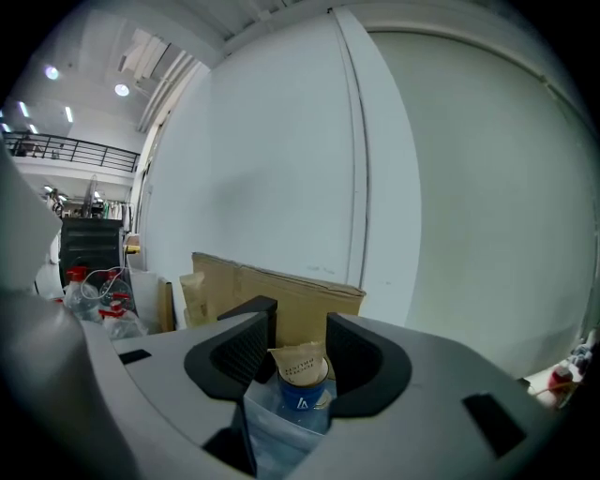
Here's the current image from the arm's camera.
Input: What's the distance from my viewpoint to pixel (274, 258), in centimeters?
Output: 33.9cm
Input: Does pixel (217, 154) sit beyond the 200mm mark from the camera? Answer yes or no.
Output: yes
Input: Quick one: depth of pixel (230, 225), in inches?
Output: 15.7in
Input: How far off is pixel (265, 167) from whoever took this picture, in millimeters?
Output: 353mm
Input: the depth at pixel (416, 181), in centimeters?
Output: 20.1cm
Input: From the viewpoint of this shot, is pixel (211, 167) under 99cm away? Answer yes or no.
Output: yes
